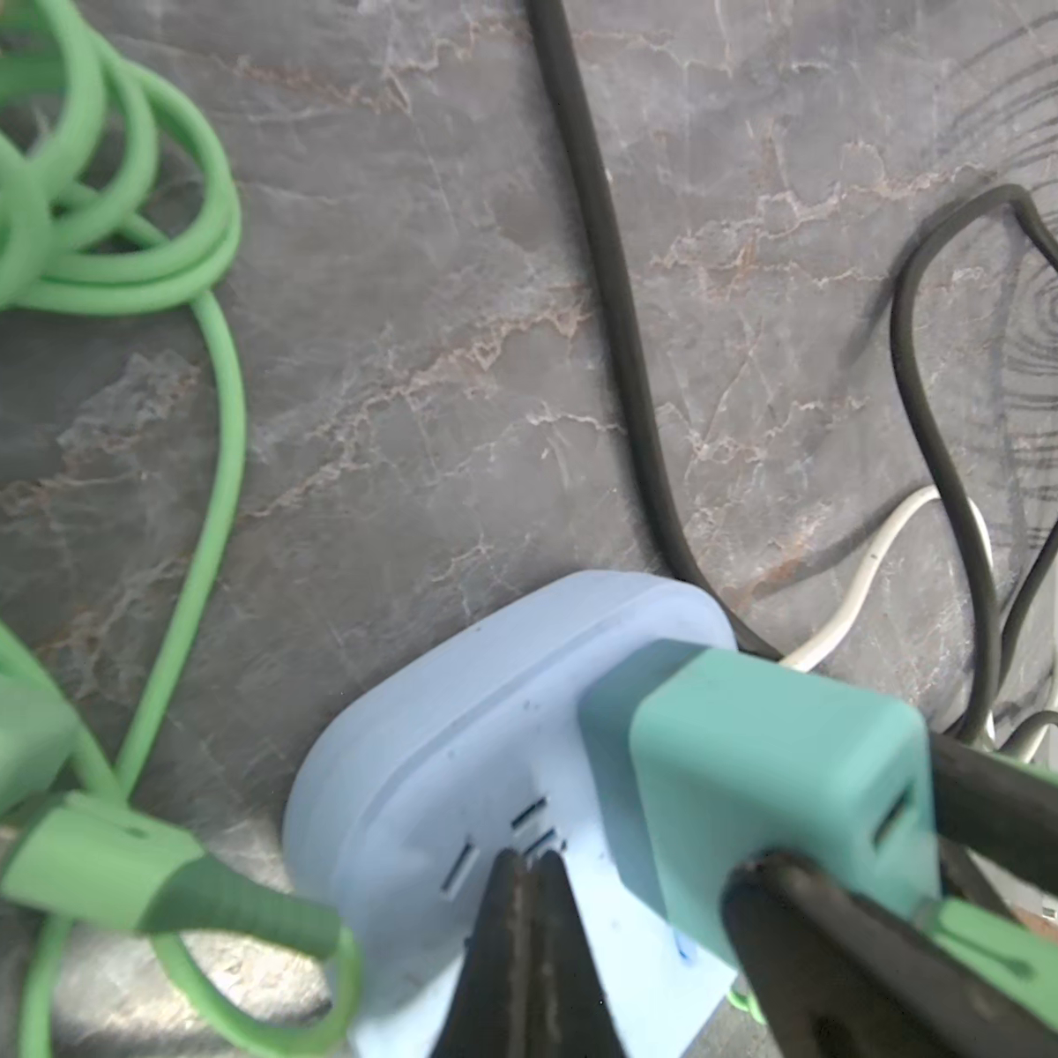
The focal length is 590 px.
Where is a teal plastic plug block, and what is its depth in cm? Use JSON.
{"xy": [743, 758], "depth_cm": 7.9}
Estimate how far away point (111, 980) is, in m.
0.093
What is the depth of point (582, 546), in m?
0.142
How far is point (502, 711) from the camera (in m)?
0.096
